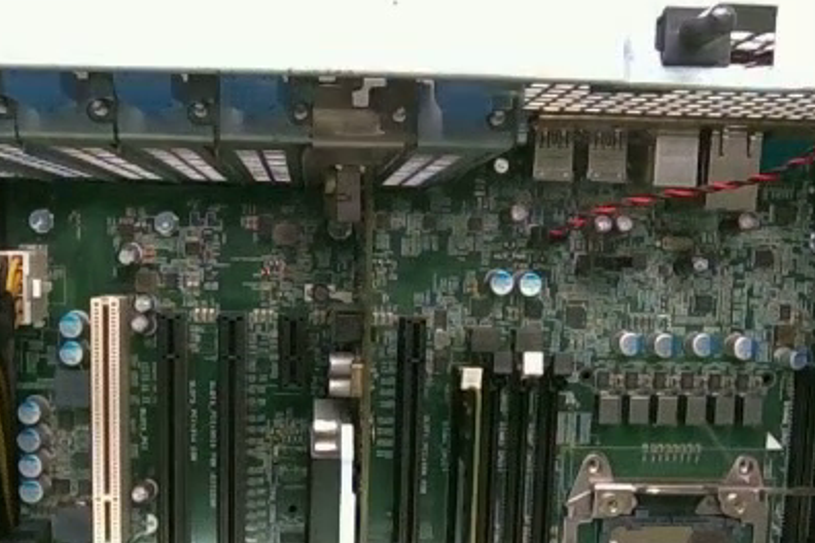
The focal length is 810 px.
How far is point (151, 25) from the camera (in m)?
0.124
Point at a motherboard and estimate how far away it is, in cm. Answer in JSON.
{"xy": [455, 410], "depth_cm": 28.1}
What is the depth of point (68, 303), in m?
0.275
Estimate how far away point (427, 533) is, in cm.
28.9
